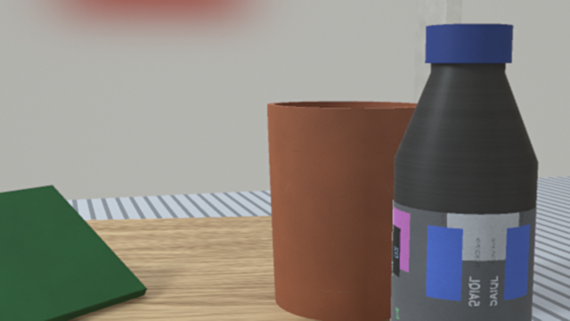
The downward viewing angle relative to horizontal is 7 degrees.
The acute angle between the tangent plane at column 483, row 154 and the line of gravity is 22 degrees.
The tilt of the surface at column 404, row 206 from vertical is 2 degrees.
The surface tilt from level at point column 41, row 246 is 32 degrees.
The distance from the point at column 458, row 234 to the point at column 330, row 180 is 15.8 cm.
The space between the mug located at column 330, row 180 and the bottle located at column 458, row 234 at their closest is 10.5 cm.
